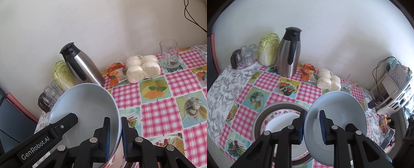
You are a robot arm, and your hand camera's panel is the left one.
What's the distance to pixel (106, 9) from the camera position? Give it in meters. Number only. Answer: 0.422
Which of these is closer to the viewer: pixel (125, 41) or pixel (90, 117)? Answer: pixel (90, 117)
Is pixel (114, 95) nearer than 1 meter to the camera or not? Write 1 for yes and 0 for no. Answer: 1
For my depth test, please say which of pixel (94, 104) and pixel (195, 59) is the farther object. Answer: pixel (195, 59)
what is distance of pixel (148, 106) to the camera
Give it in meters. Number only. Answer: 0.328
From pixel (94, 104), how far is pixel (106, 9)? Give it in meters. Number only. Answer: 0.495
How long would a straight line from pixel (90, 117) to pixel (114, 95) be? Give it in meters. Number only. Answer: 0.313
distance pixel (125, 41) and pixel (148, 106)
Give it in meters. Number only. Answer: 0.380
